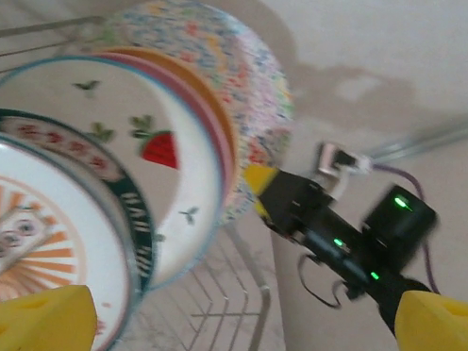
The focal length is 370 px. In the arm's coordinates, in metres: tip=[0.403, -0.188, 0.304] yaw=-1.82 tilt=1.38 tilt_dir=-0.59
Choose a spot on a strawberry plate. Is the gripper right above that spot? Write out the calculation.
Strawberry plate: pixel (130, 127)
Going straight down, the gripper lands: left of the image
Offset right in the image: about 0.042 m
Offset up in the image: about 0.185 m
Image right, in the arm's axes = (cos(yaw), sin(yaw)) = (cos(-1.82), sin(-1.82)) = (-0.247, -0.969)
Image up, in the arm's axes = (-sin(yaw), cos(yaw)) = (0.969, -0.247)
Move = offset right * image right + offset up * image up = 0.042 * (-0.247, -0.969) + 0.185 * (0.969, -0.247) = (0.169, -0.086) m
Target = tip + move = (0.403, -0.188) + (0.169, -0.086) = (0.572, -0.274) m
Distance to move = sqrt(0.169^2 + (-0.086)^2) = 0.190 m
Lined up (within 0.02 m)? 0.190 >= 0.02, so no
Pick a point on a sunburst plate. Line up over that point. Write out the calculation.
Sunburst plate: pixel (17, 241)
Going straight down, the gripper lands: left of the image
Offset right in the image: about 0.015 m
Offset up in the image: about 0.079 m
Image right, in the arm's axes = (cos(yaw), sin(yaw)) = (cos(-1.82), sin(-1.82)) = (-0.247, -0.969)
Image up, in the arm's axes = (-sin(yaw), cos(yaw)) = (0.969, -0.247)
Move = offset right * image right + offset up * image up = 0.015 * (-0.247, -0.969) + 0.079 * (0.969, -0.247) = (0.073, -0.034) m
Target = tip + move = (0.403, -0.188) + (0.073, -0.034) = (0.476, -0.222) m
Distance to move = sqrt(0.073^2 + (-0.034)^2) = 0.081 m
Already lined up (within 0.02 m)? 0.081 >= 0.02, so no
